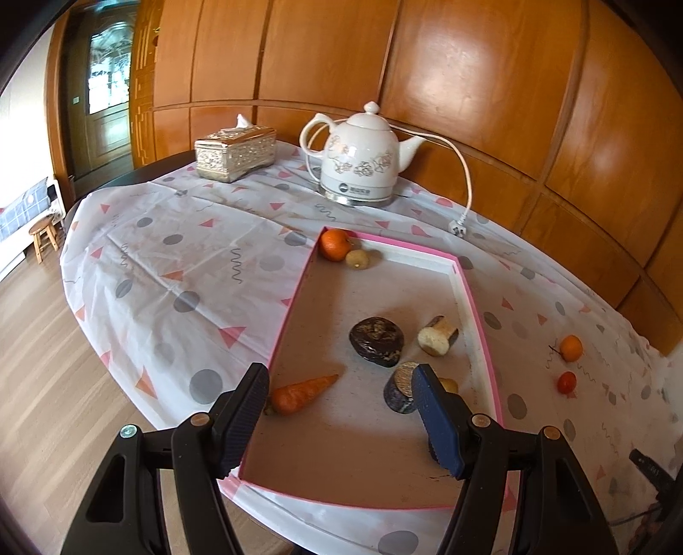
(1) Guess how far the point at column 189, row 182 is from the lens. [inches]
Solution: 18.3 inches.
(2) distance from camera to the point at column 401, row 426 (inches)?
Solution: 7.2 inches.
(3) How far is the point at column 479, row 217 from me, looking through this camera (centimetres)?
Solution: 47.4 centimetres.
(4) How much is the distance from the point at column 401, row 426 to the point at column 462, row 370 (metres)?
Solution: 0.090 metres.
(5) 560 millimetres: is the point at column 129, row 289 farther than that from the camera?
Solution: No.
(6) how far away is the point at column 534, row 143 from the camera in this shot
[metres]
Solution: 0.342 metres.
